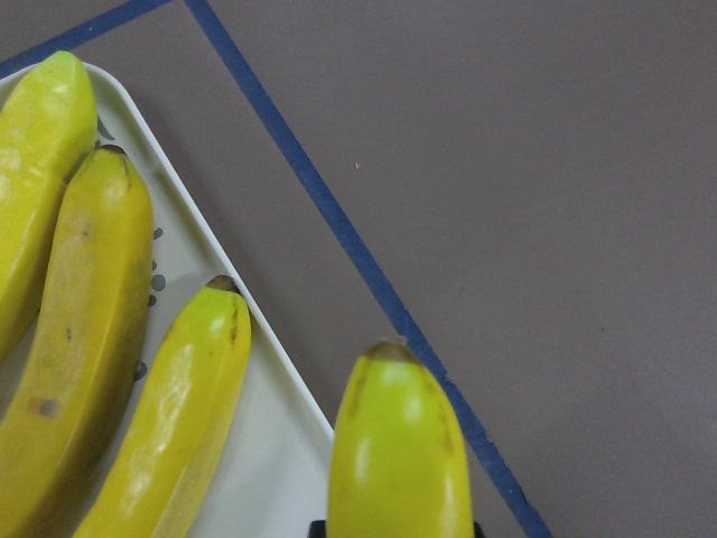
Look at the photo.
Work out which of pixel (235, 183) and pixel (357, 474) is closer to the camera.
pixel (357, 474)
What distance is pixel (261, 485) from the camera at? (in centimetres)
22.4
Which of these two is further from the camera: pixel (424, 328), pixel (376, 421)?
pixel (424, 328)
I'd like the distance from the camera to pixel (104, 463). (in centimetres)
21.9
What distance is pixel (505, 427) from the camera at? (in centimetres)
24.0
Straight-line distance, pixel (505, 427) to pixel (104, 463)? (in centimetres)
17.6
